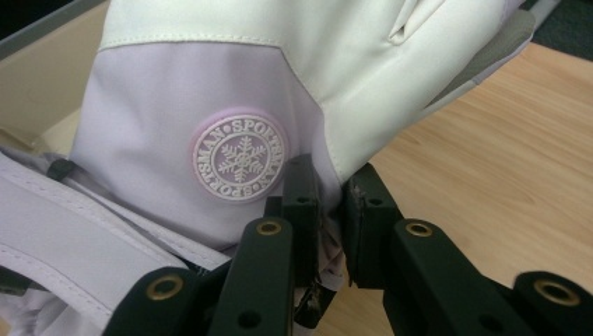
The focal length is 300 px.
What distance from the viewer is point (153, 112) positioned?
8.2 centimetres

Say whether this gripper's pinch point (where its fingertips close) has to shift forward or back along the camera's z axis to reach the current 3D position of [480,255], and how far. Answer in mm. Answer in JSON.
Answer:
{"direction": "forward", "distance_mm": 111}

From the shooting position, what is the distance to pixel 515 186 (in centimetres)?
24.7

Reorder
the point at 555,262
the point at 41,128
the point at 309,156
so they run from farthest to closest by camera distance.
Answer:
the point at 41,128, the point at 555,262, the point at 309,156

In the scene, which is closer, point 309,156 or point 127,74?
point 127,74

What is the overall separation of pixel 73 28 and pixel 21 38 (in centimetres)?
4.2

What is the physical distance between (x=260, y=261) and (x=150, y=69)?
5.7 cm

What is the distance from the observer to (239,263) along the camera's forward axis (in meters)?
0.061

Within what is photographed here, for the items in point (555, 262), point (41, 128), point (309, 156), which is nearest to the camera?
point (309, 156)

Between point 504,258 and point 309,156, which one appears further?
point 504,258

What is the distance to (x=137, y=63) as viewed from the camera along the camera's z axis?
3.07 inches

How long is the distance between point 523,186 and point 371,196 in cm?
23.4

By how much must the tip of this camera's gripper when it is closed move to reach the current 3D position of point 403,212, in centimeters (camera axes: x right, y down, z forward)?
(7.9, 2.7, 13.3)

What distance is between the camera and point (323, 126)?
0.309 ft

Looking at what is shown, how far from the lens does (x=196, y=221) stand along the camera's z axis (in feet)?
0.307

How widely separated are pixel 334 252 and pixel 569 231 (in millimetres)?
232

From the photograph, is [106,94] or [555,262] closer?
[106,94]

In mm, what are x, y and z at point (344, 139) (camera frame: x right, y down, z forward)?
(15, -9, 93)

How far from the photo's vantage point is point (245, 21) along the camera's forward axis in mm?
79

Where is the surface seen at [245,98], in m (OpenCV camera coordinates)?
(-0.014, -0.019, 0.084)

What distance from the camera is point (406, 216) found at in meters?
0.243

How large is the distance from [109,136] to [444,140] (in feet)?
0.880

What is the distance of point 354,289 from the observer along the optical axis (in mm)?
219

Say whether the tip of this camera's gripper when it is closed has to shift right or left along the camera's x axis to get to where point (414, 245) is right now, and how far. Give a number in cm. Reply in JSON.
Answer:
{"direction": "right", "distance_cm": 1.7}

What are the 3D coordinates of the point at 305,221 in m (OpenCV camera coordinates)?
(0.003, 0.014, 0.078)

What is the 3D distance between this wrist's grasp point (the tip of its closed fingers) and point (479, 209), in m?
0.190

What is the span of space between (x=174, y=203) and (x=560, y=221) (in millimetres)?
278
